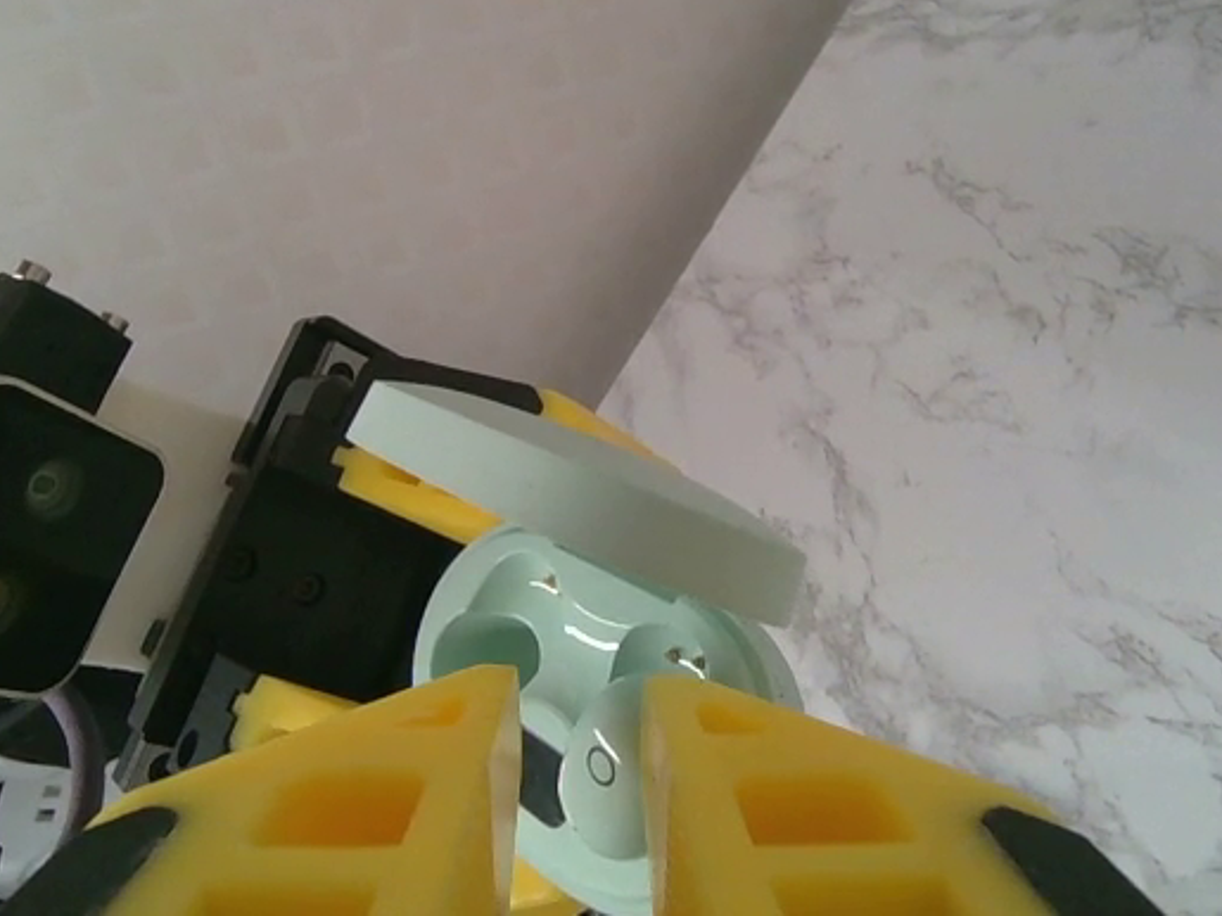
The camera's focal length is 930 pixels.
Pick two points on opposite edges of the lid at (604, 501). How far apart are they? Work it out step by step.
Real span ~ 5.1 cm
Endpoints: (369, 393), (796, 591)
Span in the image = sqrt((796 - 369)**2 + (591 - 393)**2) = 471 px
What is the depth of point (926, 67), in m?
0.59
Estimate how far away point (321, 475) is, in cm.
16.6
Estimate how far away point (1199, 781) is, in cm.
34.0
